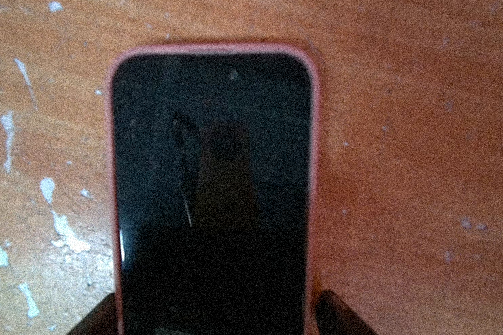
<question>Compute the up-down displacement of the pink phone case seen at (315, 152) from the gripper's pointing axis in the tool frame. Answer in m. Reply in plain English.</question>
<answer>Aligning the fingers with the pink phone case seen at (315, 152), as seen in the wrist camera, takes a vertical move of 0.056 m up.</answer>
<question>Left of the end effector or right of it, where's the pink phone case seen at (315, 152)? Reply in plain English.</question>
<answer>To reach the pink phone case seen at (315, 152), the hand has to go right.</answer>
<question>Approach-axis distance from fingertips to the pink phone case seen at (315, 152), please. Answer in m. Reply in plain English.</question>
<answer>The axial distance from the jaws to the pink phone case seen at (315, 152) is 0.016 m.</answer>
